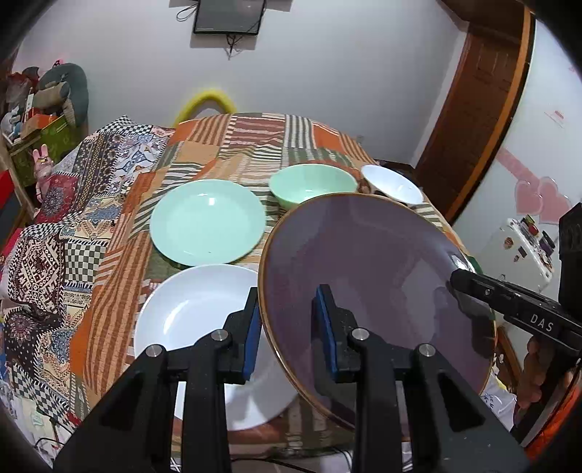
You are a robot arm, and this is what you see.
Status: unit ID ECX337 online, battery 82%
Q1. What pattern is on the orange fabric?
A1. It has stripes.

Q2. What's the z-distance of the spot seen at 120,277 from the camera? Tell me briefly.
A2. Roughly 10.8 inches.

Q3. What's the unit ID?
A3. The unit ID is ECX337.

Q4. Work out how far the surface at 442,324 is from the camera's viewpoint. Tell me briefly.
A4. About 5.3 inches.

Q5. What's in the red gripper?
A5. The gripper is black, not red.

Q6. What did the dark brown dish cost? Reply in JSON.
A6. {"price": null, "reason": "can't tell from the photo"}

